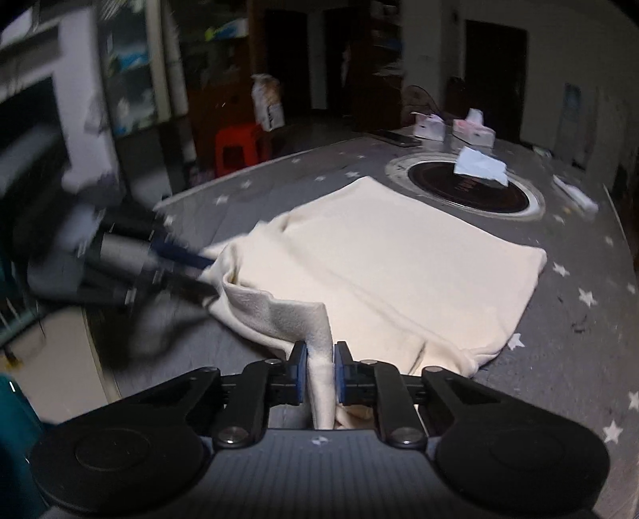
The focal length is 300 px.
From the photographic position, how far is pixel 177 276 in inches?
8.01

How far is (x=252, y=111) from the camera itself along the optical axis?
2077mm

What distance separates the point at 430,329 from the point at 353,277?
85 millimetres

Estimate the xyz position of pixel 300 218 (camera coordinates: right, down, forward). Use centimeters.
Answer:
(-2.3, -6.8, 34.9)

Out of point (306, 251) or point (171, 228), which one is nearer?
point (306, 251)

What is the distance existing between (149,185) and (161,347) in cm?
189.4

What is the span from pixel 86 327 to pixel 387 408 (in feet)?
0.991

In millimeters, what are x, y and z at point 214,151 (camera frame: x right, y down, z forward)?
(-764, -908, 1934)

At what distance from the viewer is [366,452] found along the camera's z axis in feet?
0.167

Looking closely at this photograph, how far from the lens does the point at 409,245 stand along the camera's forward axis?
0.993 feet

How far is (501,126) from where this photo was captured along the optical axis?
3533 millimetres

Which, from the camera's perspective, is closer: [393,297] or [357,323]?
[357,323]

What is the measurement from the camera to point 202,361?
8.09 inches

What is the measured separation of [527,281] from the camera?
9.51 inches

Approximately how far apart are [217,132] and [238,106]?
297 mm

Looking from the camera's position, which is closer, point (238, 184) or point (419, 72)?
point (238, 184)

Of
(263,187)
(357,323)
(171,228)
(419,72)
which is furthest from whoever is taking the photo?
(419,72)

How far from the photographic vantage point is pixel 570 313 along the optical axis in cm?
21.7

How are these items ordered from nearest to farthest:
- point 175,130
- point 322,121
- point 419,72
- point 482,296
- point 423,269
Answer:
point 482,296 < point 423,269 < point 175,130 < point 419,72 < point 322,121

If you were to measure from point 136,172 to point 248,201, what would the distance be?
165.8cm

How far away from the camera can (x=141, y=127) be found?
4.380ft

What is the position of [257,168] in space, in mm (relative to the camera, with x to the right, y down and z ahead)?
(-121, -209, 542)

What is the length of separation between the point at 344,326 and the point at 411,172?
1.350ft
